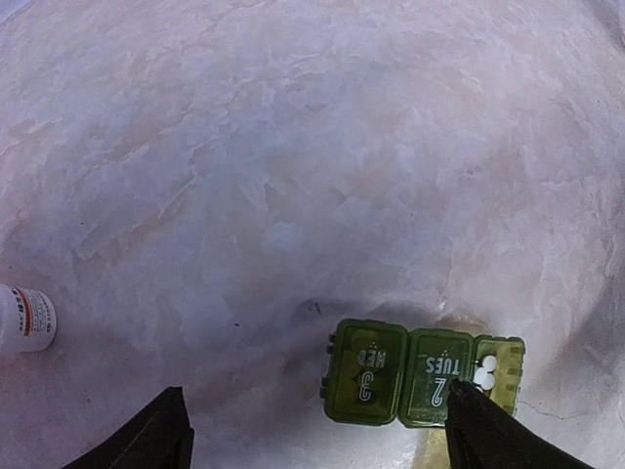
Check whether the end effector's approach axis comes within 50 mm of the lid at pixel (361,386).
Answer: yes
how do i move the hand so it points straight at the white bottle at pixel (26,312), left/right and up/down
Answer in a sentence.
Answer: You point straight at the white bottle at pixel (26,312) after moving 135 mm left and 2 mm up.
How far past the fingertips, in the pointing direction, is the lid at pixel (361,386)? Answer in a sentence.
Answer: Moving straight along its axis, the tool tip reaches the level of the lid at pixel (361,386) after 20 mm.
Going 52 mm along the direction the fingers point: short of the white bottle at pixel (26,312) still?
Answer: no
